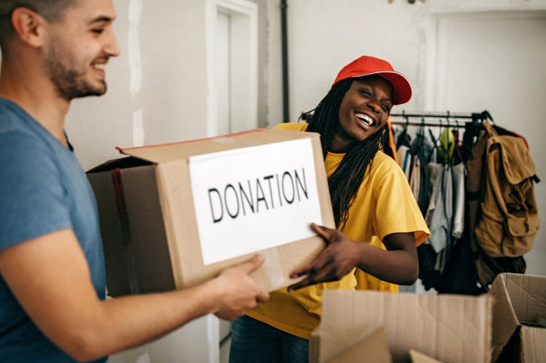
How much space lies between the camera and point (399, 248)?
1.13 m

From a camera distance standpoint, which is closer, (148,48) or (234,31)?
(148,48)

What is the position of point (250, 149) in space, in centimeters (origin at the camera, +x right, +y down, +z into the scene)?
(-5, -7, 90)

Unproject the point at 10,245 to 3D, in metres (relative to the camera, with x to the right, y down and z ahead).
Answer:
(-0.37, 0.09, 0.60)

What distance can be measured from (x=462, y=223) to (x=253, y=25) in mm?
1774

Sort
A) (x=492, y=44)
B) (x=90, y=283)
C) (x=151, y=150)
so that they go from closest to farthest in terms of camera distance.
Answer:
(x=90, y=283)
(x=151, y=150)
(x=492, y=44)

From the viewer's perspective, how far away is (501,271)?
219cm

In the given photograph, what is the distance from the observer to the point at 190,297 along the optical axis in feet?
2.51

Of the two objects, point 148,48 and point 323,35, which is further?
point 323,35

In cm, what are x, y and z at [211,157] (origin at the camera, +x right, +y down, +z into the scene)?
(-12, -5, 85)

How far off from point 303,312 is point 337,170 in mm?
415

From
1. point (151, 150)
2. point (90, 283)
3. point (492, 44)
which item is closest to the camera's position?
point (90, 283)

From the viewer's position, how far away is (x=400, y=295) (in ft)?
2.51

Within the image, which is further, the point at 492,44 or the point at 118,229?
the point at 492,44

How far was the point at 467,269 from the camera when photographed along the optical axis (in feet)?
7.42

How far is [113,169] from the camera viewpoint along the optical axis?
3.10 feet

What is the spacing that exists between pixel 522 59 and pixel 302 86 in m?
1.42

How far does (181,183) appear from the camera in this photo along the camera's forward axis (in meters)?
0.81

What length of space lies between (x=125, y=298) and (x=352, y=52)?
2.63 metres

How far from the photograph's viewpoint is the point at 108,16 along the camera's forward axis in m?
0.78

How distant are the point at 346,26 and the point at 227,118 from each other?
1037 mm

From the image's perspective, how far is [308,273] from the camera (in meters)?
0.98

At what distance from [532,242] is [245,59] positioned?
1956 millimetres
